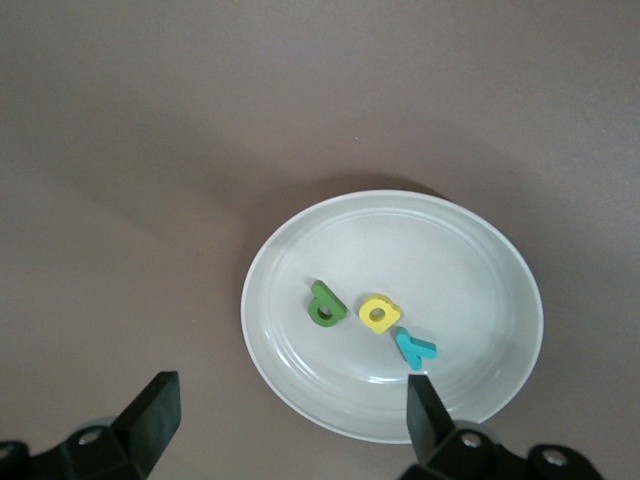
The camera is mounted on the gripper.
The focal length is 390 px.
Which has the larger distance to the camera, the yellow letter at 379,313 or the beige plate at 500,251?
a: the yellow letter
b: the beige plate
a

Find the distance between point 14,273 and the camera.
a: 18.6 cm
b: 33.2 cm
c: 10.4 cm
b

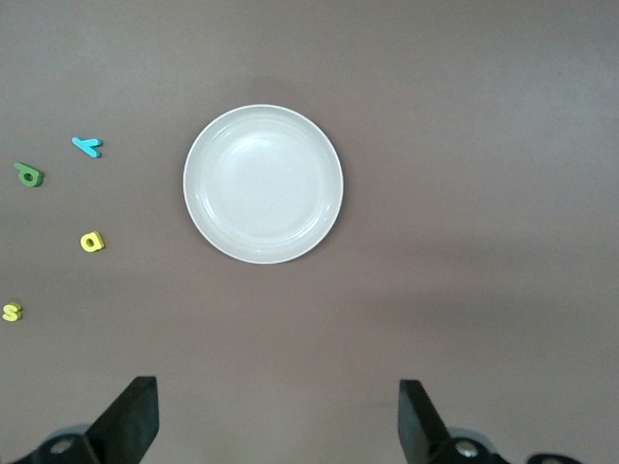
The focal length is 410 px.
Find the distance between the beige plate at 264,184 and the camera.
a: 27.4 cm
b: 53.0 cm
b

